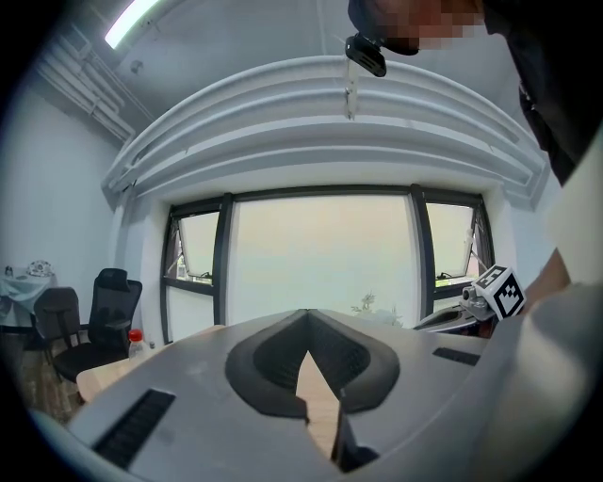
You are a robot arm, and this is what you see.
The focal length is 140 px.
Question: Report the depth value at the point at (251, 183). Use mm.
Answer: 1070 mm

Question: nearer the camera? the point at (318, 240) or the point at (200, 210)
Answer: The point at (318, 240)

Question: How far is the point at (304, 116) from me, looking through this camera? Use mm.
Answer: 687 mm

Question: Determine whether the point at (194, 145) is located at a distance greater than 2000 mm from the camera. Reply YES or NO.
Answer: NO

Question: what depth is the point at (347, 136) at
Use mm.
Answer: 848 mm

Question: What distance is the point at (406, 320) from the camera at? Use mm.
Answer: 865 mm

